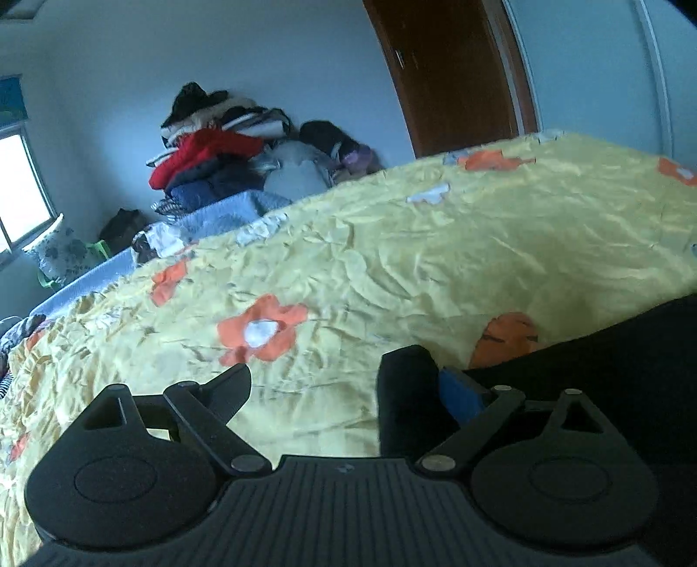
Where in the image do you see the yellow flowered bedspread, and how far from the camera (in mm)?

(392,262), 299 millimeters

How far off is the brown door from whoever took this picture? A rough figure will do.

About 1765 millimeters from the camera.

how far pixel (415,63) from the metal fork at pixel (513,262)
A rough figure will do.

I can't answer that: there isn't a metal fork in the photo.

